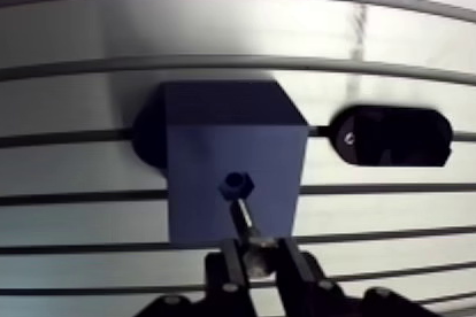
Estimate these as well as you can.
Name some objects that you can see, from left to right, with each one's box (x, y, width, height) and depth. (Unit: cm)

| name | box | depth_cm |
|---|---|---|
| blue block | [133, 80, 176, 166] | 22.0 |
| black oval plastic part | [330, 106, 123, 61] | 28.4 |

